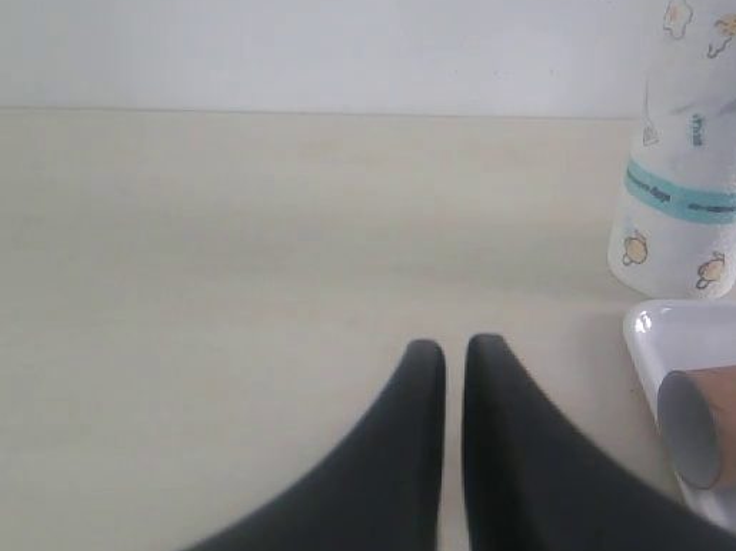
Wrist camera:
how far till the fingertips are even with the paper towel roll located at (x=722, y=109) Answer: about 10.7 in
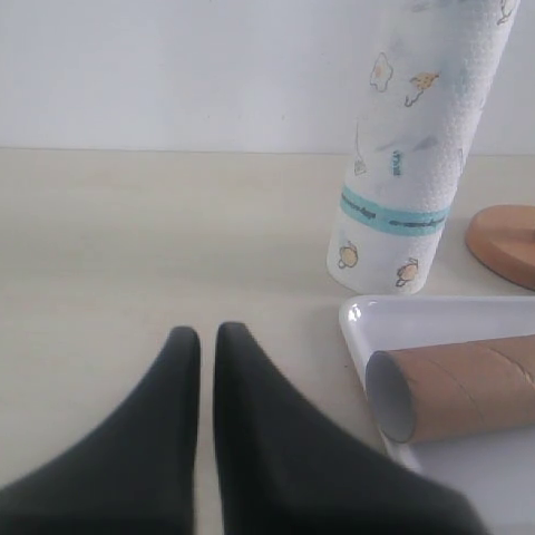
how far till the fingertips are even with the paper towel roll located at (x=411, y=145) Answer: about 10.7 in
